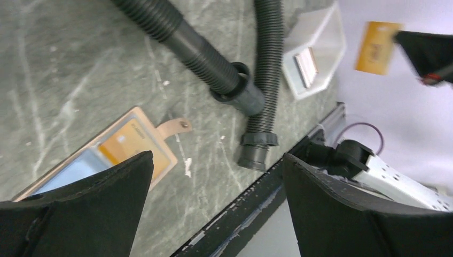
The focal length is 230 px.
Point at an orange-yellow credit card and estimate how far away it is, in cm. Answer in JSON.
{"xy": [373, 60], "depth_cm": 40.8}
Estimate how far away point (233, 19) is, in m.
0.387
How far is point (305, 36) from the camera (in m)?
0.450
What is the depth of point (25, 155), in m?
0.222
